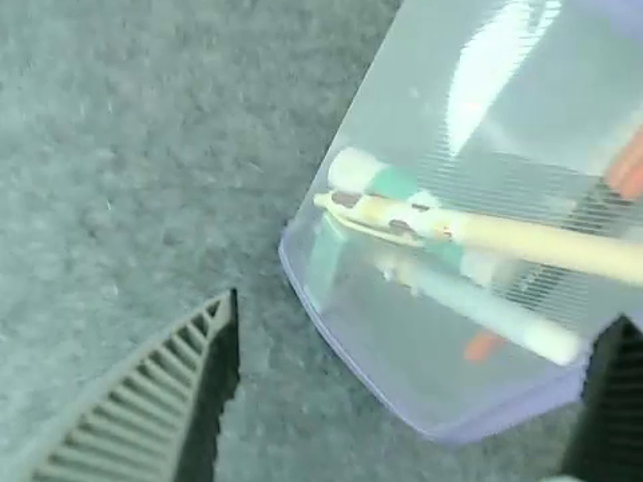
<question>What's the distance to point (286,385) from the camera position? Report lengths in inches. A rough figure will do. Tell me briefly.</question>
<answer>11 inches from the camera.</answer>
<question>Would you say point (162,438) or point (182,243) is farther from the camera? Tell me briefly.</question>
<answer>The more distant is point (182,243).</answer>
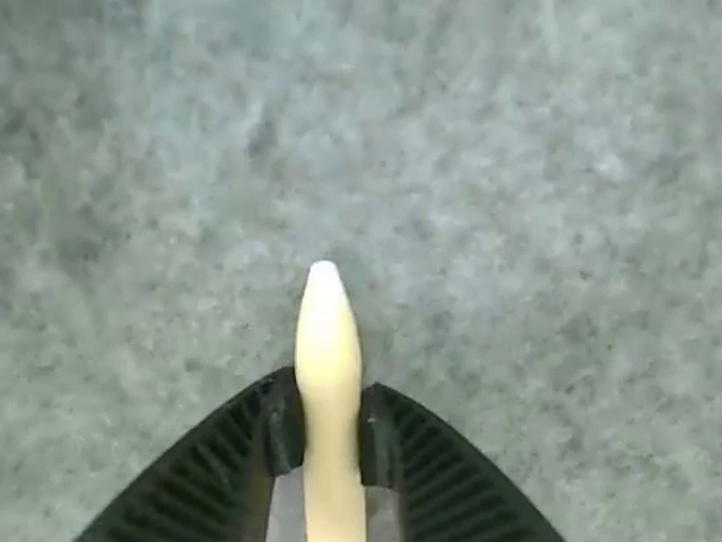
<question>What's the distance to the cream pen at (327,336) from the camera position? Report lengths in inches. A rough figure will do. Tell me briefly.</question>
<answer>4 inches from the camera.</answer>
